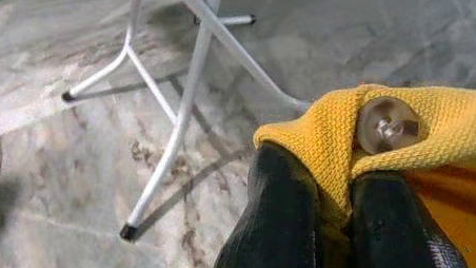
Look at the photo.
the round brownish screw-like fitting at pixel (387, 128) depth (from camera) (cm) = 8
